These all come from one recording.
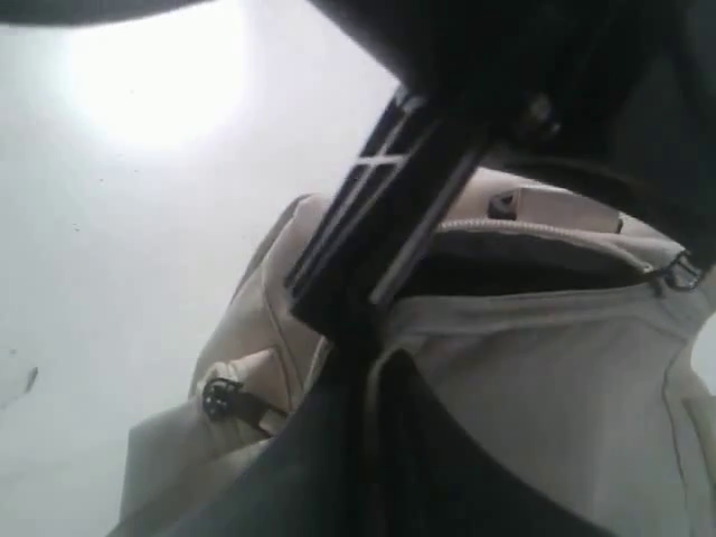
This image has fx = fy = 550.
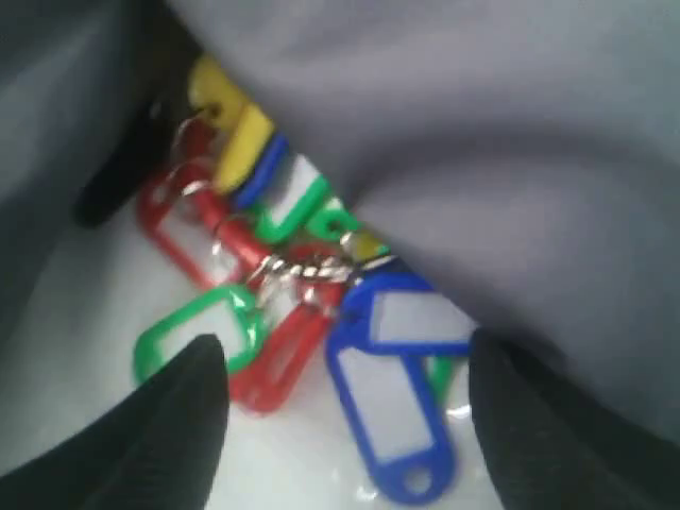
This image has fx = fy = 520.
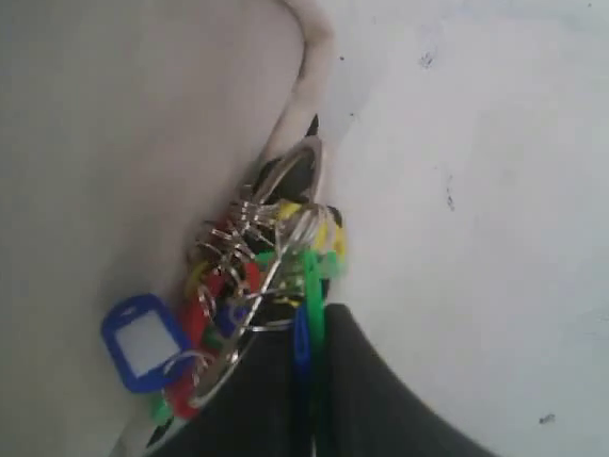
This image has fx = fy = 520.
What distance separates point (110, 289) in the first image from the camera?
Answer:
40.4 cm
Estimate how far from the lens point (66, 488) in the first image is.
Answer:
31.6 cm
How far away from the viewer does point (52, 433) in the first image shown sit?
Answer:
33.3 cm
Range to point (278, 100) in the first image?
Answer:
59.4 cm
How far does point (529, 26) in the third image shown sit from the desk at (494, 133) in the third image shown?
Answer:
6.2 cm
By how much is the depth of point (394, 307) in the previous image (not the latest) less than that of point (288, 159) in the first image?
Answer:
39.8 cm
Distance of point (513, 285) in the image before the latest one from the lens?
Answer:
10.1 cm
